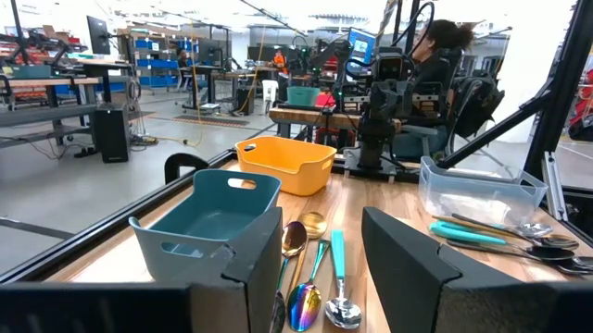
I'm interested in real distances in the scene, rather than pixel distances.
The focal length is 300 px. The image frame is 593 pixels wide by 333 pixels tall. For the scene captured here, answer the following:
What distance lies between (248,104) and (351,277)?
5.70 m

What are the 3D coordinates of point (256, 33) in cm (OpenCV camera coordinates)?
(-74.6, -239.8, 528.8)

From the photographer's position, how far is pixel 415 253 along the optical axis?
70 mm

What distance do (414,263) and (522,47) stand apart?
16.664 ft

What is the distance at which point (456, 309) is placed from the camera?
55mm

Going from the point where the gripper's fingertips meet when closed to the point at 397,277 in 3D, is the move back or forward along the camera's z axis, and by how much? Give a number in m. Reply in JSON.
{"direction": "back", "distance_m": 0.031}

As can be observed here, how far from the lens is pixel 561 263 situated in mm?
442

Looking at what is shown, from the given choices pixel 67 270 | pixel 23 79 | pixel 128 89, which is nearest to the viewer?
pixel 67 270

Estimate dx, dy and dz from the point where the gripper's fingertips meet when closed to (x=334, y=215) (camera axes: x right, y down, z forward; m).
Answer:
(0.055, 0.065, 0.441)

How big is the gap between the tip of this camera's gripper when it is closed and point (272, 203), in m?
0.31

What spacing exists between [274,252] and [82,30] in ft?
15.81

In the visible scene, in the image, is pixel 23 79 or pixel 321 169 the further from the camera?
pixel 23 79

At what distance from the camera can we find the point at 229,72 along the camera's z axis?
208.82 inches

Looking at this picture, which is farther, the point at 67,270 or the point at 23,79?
the point at 23,79

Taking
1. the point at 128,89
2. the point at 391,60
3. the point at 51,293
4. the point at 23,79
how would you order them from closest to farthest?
the point at 51,293 < the point at 391,60 < the point at 23,79 < the point at 128,89

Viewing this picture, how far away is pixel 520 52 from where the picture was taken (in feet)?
12.86

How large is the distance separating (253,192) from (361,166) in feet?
1.17

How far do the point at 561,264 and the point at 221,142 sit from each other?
12.755ft

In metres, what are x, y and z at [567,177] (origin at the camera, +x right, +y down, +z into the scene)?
(2.928, 0.087, 3.229)

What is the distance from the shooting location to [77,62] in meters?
3.40

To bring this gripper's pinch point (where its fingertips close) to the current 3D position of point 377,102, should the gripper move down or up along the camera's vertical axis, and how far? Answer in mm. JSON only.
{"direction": "up", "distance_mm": 142}

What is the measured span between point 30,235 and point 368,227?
2.54m

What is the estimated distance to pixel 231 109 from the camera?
584.6cm

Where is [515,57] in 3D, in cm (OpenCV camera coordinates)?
(289.6, -148.7, 395.6)

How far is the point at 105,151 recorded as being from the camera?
327.2 cm

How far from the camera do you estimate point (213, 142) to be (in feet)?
13.11
